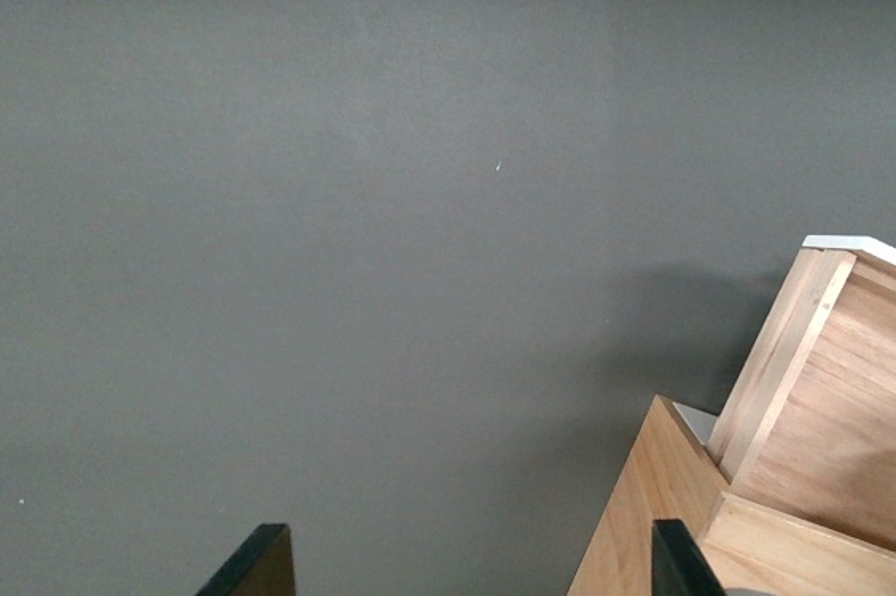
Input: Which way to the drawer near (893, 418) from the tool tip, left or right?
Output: right
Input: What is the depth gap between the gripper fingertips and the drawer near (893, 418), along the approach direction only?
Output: 28.2 cm
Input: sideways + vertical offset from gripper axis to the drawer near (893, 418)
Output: right: 28.7 cm and down: 2.8 cm
